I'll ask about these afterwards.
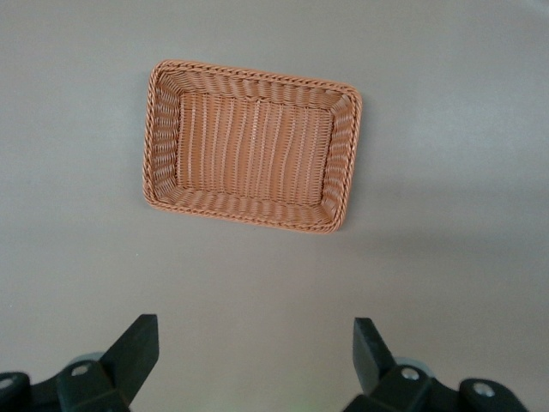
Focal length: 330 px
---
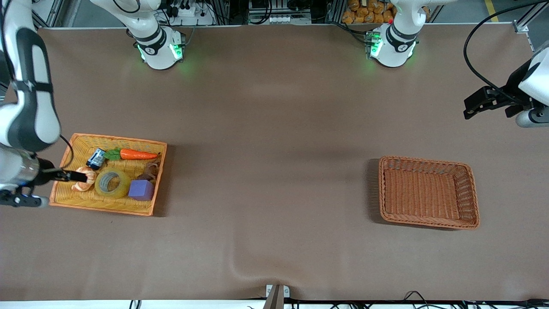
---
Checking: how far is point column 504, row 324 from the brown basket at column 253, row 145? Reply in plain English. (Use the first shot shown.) Roughly 58.6 cm.
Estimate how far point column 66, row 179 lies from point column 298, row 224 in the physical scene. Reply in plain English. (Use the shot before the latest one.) Somewhere around 45.0 cm.
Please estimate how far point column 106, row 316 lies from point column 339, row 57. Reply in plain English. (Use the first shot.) Around 66.8 cm, point to point.
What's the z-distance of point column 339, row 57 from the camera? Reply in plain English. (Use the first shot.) It's roughly 57.4 cm from the lens.
